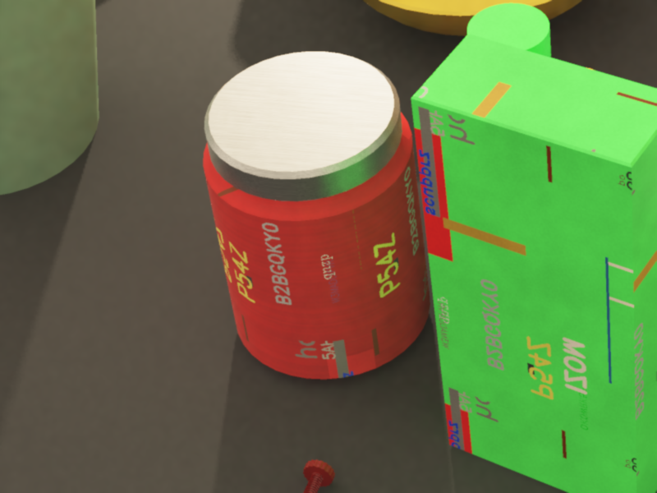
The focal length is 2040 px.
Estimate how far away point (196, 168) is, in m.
0.93
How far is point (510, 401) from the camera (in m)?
0.75
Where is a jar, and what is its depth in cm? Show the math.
Position in the image: (317, 214)
Endpoints: (287, 54), (353, 375)
Size in the image = √((353 - 287)² + (375 - 54)²) = 328 px
Real size ≈ 13.1 cm
Distance = focal length · real size / size in the image = 2040 · 13.1 / 328 = 81.5 cm
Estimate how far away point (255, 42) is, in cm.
99.8
